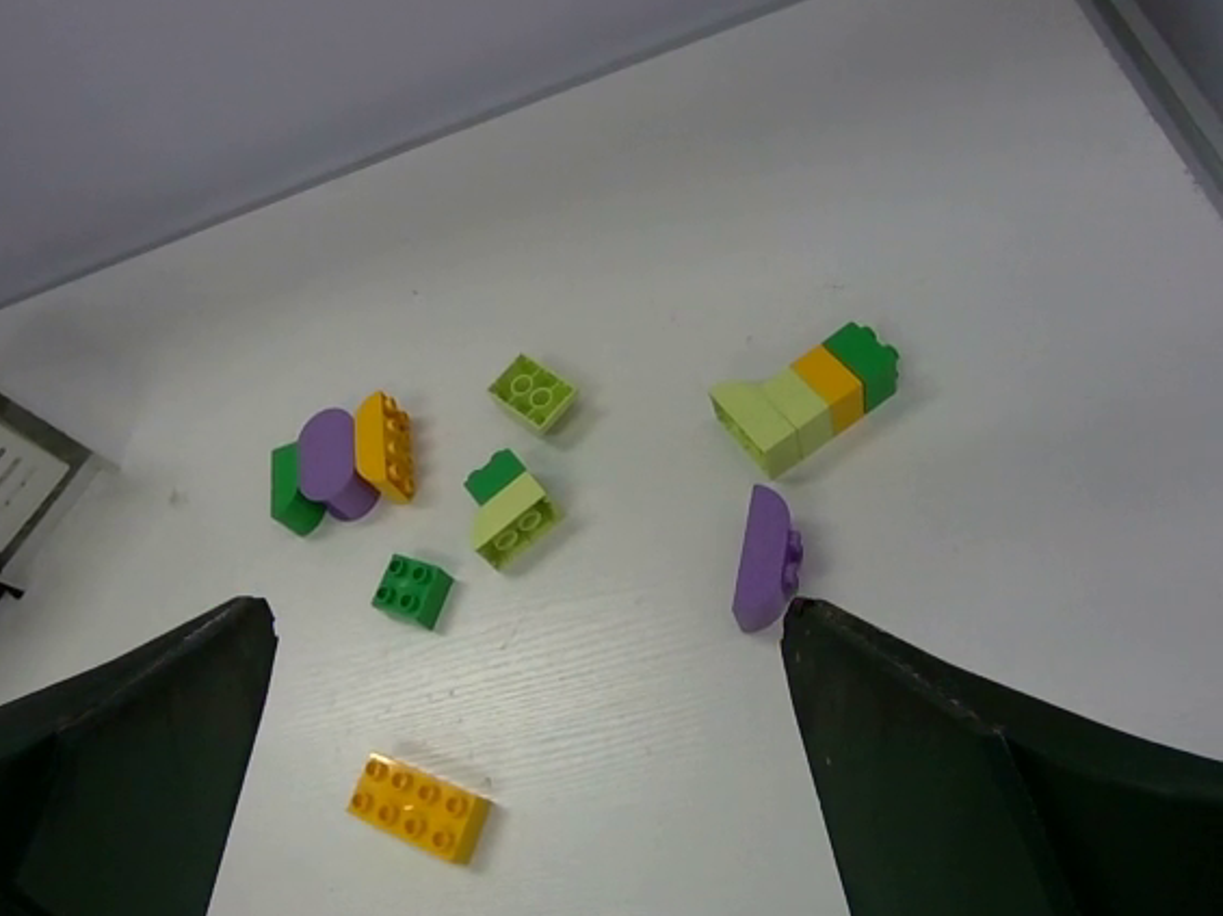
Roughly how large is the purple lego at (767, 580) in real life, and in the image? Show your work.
Physical span ≈ 6.0 cm
Edges: (759, 629), (781, 499)
Span in pixels = √((781 - 759)² + (629 - 499)²) = 132 px
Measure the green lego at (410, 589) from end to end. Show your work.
Physical span ≈ 3.5 cm
Edges: (384, 578), (444, 604)
Span in pixels = √((444 - 384)² + (604 - 578)²) = 65 px
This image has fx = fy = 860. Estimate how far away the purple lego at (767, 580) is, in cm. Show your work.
Depth = focal length · physical span / span in pixels = 860 · 6.0 / 132 = 39.1 cm
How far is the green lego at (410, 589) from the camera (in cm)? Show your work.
Depth = focal length · physical span / span in pixels = 860 · 3.5 / 65 = 46.3 cm
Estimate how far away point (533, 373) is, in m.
0.483
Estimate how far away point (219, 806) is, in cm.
12.6
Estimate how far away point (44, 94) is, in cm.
61.5
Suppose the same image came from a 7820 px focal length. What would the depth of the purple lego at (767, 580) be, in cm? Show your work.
Depth = focal length · physical span / span in pixels = 7820 · 6.0 / 132 = 355.5 cm
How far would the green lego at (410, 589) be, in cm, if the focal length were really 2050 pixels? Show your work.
Depth = focal length · physical span / span in pixels = 2050 · 3.5 / 65 = 110.4 cm
